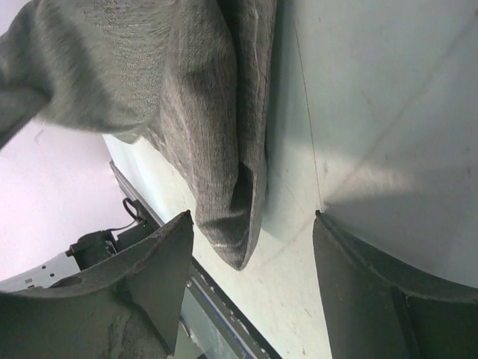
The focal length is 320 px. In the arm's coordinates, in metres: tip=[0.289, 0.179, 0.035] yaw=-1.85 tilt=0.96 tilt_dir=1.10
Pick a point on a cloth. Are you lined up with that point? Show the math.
Cloth: pixel (149, 67)
Where the gripper would land if it went straight down: (294, 193)
Error right in the image: about -0.101 m
Error up in the image: about 0.036 m
Image right, in the arm's axes = (cos(yaw), sin(yaw)) = (cos(-1.85), sin(-1.85)) = (-0.276, -0.961)
Image up, in the arm's axes = (-sin(yaw), cos(yaw)) = (0.961, -0.276)
Move = error right * image right + error up * image up = -0.101 * (-0.276, -0.961) + 0.036 * (0.961, -0.276) = (0.062, 0.087) m
Goal = tip + move = (0.289, 0.179) + (0.062, 0.087) = (0.351, 0.266) m
Length of the move = sqrt(0.062^2 + 0.087^2) = 0.107 m
Lined up (within 0.02 m)? 0.107 >= 0.02, so no
